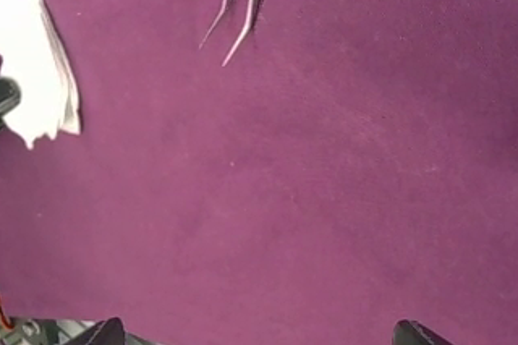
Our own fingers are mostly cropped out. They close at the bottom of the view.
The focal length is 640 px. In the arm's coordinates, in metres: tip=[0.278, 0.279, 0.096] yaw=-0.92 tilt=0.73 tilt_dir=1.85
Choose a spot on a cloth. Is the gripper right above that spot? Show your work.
Cloth: pixel (483, 127)
Where the gripper would land: (428, 194)
Error right in the image ≈ 0.013 m
Error up in the image ≈ 0.028 m
Image right, in the arm's axes = (cos(yaw), sin(yaw)) = (cos(-0.92), sin(-0.92)) = (0.606, -0.796)
Image up, in the arm's axes = (-sin(yaw), cos(yaw)) = (0.796, 0.606)
Move = error right × image right + error up × image up = 0.013 × (0.606, -0.796) + 0.028 × (0.796, 0.606) = (0.030, 0.007) m
Goal = tip + move = (0.278, 0.279) + (0.030, 0.007) = (0.308, 0.286) m
Length of the move = √(0.030² + 0.007²) = 0.031 m
Lined up (within 0.02 m)? 0.031 ≥ 0.02, so no
